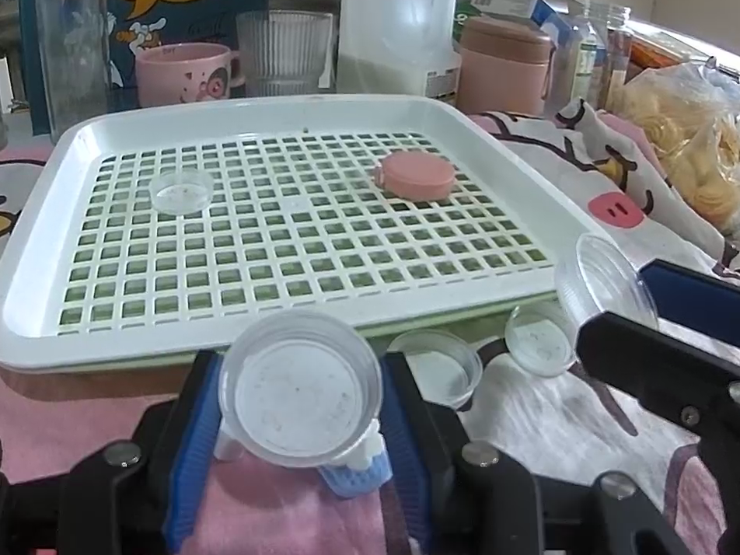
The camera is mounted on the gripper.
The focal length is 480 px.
1. If the pink mug were picked up and set down at the milk jug, which way would it have moved across the image: left or right?
right
2. Does the milk jug appear to the left or to the right of the white slotted tray at (89, 345) in the frame?
right
3. right or left: where does the pink lid have to go to get to the pink mug?
left
4. Is the pink lid less than 4 cm in width? Return a boolean.
false
